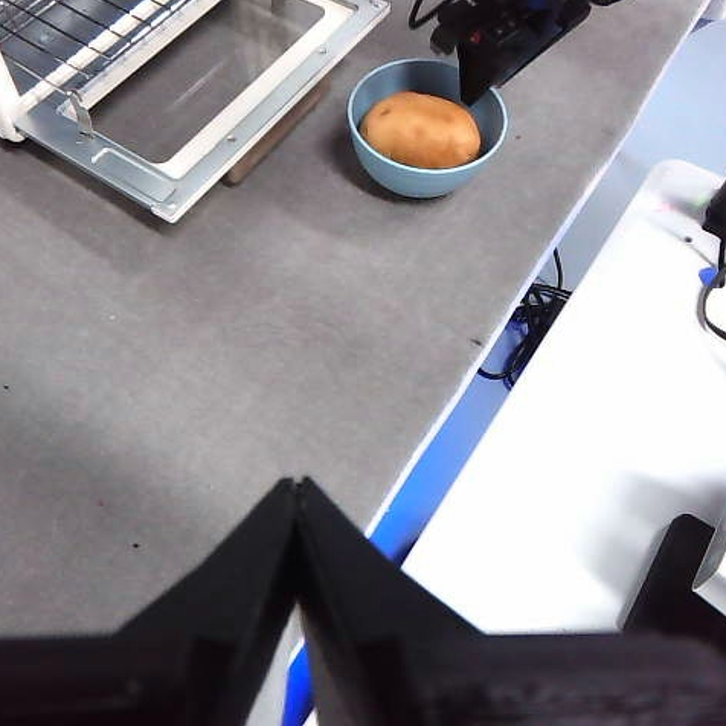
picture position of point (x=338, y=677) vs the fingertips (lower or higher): lower
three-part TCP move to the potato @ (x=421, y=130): 3.6 inches to the right; 2.0 inches up; 17.2 inches forward
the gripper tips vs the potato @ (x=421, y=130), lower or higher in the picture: lower
